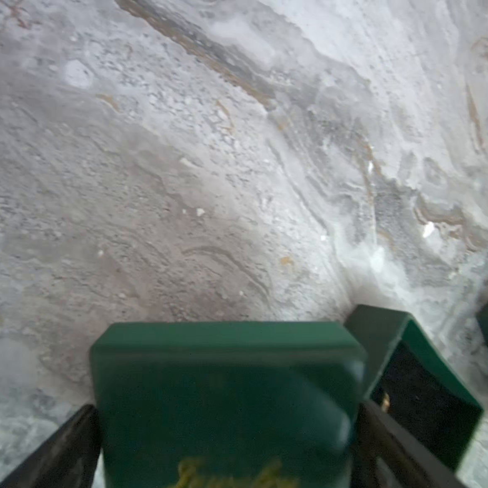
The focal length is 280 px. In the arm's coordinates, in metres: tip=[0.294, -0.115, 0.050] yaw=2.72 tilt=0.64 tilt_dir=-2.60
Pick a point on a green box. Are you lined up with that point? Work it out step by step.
Green box: at (415, 384)
Where the gripper would land if it went straight down: (198, 377)
Gap right in the image ≈ 0.134 m
Gap up in the image ≈ -0.021 m
Image right, in the arm's axes = (cos(yaw), sin(yaw)) = (cos(2.72), sin(2.72)) = (-0.912, 0.409)
Image up, in the arm's axes = (-sin(yaw), cos(yaw)) = (-0.409, -0.912)
Move = gap right · image right + gap up · image up = 0.134 · (-0.912, 0.409) + (-0.021) · (-0.409, -0.912) = (-0.114, 0.074) m
New position = tip + move = (0.294, -0.115) + (-0.114, 0.074) = (0.180, -0.041) m
Distance to move = √((-0.114)² + 0.074²) = 0.136 m
Lined up (within 0.02 m)? 0.136 ≥ 0.02, so no
